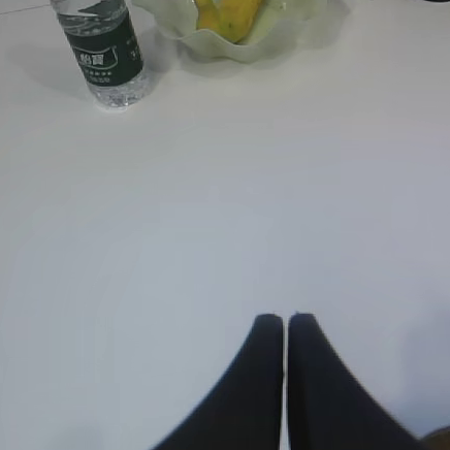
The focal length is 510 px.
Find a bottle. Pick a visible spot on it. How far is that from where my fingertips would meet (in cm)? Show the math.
Where the fingertips would meet: at (284, 350), depth ≈ 12.0 cm
Bottle: at (92, 12), depth ≈ 43.1 cm
Forward = object depth − fingertip depth = 43.1 − 12.0 = 31.1 cm
Right of the fingertips ≈ -15.7 cm
Down from the fingertips ≈ -20.4 cm
Straight-line distance = √(forward² + right² + down²) = √(31.1² + (-15.7)² + (-20.4)²) = 40.4 cm
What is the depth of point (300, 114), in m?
0.483
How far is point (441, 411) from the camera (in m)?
0.316
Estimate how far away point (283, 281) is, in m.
0.376
